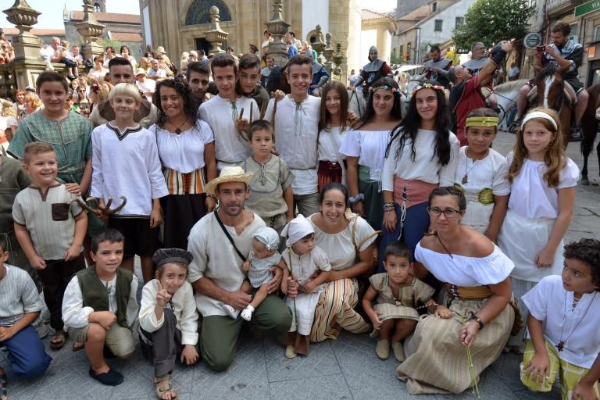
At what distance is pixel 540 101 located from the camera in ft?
19.2

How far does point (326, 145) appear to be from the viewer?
3782mm

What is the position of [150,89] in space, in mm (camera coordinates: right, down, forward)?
(-3564, -2632, 9374)

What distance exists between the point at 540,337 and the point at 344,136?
2.12 metres

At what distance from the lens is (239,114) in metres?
3.72

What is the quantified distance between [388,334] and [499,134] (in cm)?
1344

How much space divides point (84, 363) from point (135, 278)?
70 cm

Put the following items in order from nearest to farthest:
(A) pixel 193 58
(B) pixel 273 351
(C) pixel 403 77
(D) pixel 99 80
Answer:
(B) pixel 273 351
(D) pixel 99 80
(A) pixel 193 58
(C) pixel 403 77

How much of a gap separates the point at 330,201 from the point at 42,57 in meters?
11.6

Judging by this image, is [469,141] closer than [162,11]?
Yes

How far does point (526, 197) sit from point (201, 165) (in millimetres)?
2582

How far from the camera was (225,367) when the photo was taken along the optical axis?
112 inches

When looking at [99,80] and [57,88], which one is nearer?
[57,88]

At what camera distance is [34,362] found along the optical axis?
2.65 metres

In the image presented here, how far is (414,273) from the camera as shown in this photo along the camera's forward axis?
10.3 ft

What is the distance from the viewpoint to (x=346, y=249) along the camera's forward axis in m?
3.24

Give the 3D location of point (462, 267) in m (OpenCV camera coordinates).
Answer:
(1.08, 0.45, 2.74)

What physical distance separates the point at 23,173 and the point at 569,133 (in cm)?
733

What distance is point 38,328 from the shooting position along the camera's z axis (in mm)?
3369

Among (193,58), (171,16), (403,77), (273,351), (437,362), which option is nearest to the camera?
(437,362)

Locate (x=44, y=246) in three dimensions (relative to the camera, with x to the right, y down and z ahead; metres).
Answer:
(-1.96, 0.35, 3.00)

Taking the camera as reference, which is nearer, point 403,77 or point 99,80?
point 99,80

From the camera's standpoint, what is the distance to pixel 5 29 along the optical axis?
41.2 meters
